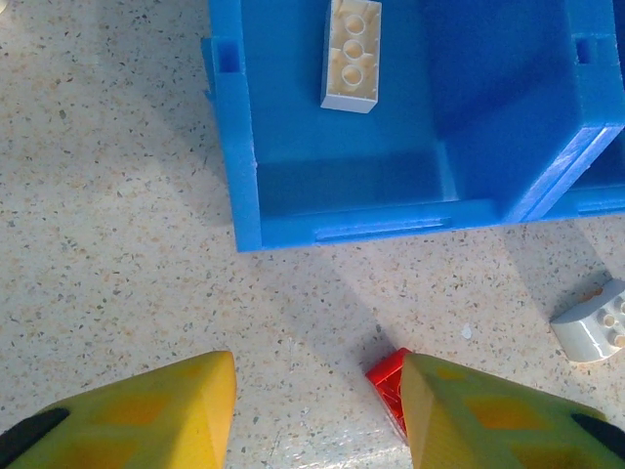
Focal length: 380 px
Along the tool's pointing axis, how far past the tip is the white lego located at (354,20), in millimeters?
196mm
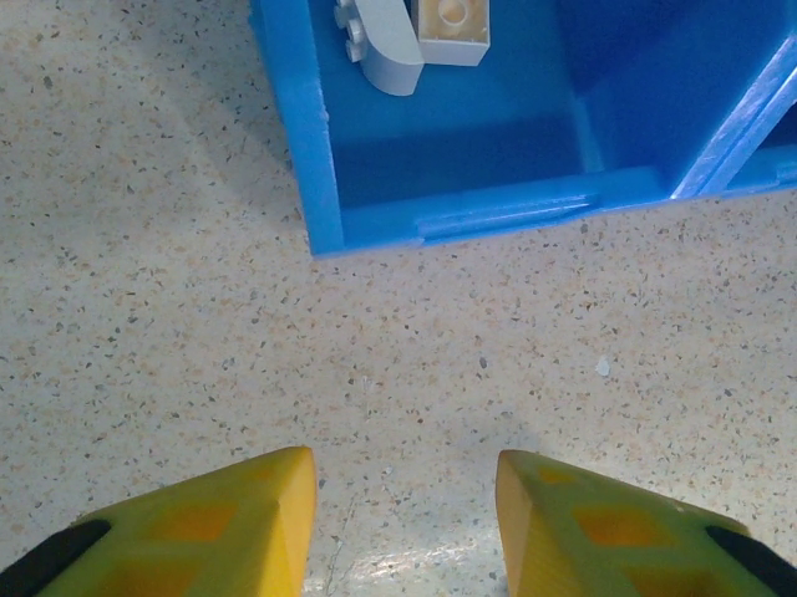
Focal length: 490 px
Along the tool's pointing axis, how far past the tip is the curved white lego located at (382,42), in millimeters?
153mm
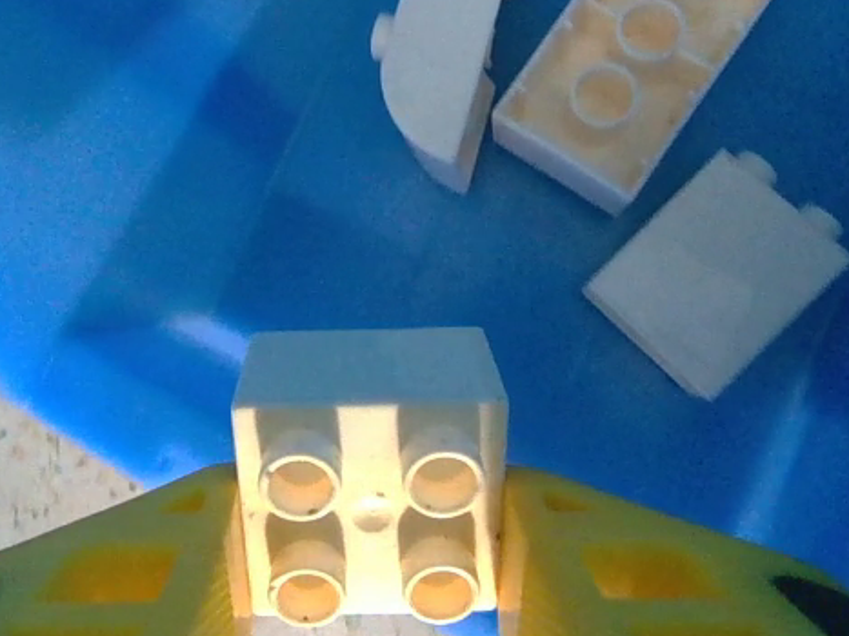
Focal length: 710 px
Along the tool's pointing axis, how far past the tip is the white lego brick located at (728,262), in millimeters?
52mm
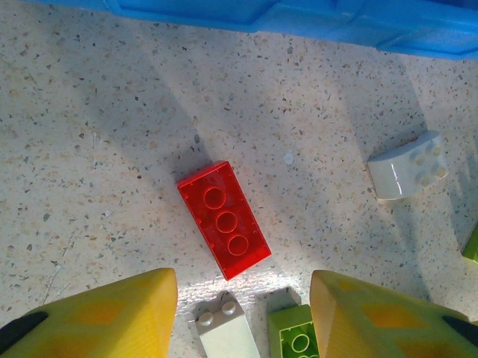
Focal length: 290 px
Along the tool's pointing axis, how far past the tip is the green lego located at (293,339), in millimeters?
54mm
